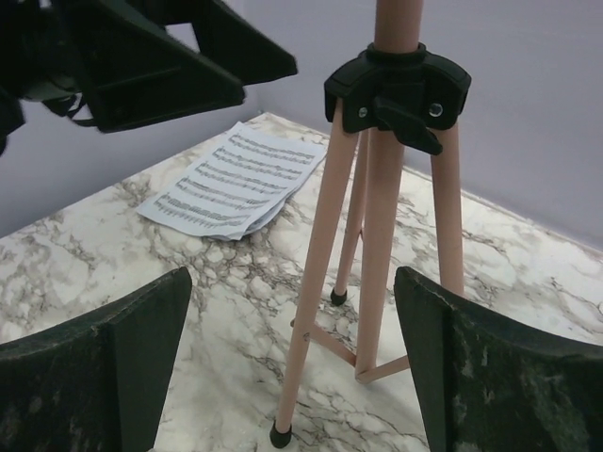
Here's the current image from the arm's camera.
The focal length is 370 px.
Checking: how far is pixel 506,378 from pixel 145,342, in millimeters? 95 millimeters.
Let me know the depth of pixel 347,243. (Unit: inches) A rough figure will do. 13 inches.
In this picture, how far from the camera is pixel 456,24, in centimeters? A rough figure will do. 48 centimeters.
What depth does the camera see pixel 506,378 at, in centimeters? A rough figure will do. 7 centimeters.
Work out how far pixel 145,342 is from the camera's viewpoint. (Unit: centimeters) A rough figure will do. 11 centimeters.
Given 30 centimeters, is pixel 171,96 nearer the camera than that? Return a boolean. True
